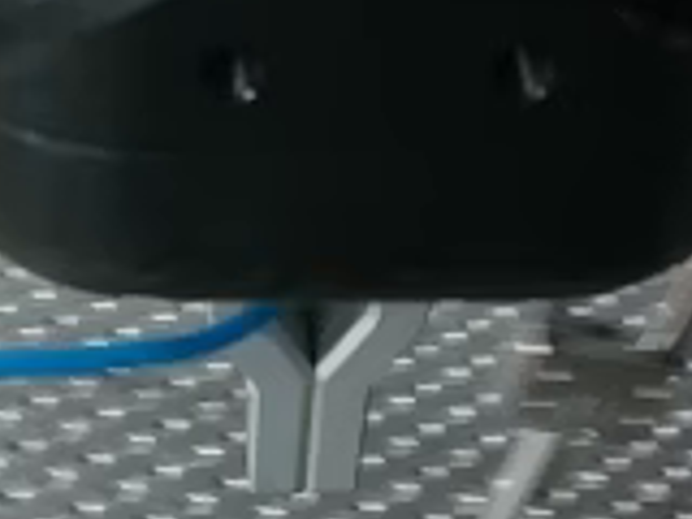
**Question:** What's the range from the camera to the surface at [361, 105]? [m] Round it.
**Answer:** About 0.08 m

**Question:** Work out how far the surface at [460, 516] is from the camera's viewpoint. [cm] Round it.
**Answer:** About 39 cm

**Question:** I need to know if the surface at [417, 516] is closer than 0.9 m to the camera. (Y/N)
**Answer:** Y

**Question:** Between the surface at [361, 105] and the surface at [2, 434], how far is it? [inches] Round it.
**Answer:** About 12 in

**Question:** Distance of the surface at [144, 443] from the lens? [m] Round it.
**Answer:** About 0.38 m

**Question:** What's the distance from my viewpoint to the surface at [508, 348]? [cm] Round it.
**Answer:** About 46 cm

